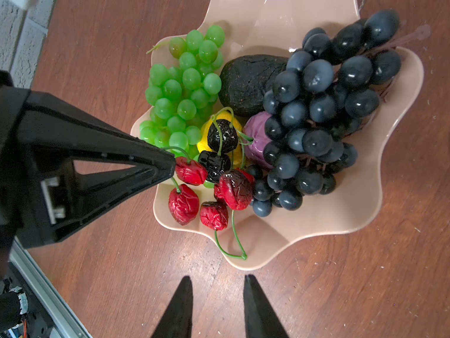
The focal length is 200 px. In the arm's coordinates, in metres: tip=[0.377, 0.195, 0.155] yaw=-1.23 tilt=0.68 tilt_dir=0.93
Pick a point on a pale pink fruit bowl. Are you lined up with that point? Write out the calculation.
Pale pink fruit bowl: pixel (266, 26)
Going straight down, the gripper lands at: (258, 242)
Offset right in the image ≈ 0.008 m
Offset up in the image ≈ 0.202 m
Image right, in the arm's axes = (cos(yaw), sin(yaw)) = (cos(-1.23), sin(-1.23)) = (0.334, -0.942)
Image up, in the arm's axes = (-sin(yaw), cos(yaw)) = (0.942, 0.334)
Move = offset right * image right + offset up * image up = 0.008 * (0.334, -0.942) + 0.202 * (0.942, 0.334) = (0.193, 0.060) m
Target = tip + move = (0.377, 0.195) + (0.193, 0.060) = (0.570, 0.255) m
Length of the move = sqrt(0.193^2 + 0.060^2) = 0.202 m
Lined up (within 0.02 m)? 0.202 >= 0.02, so no
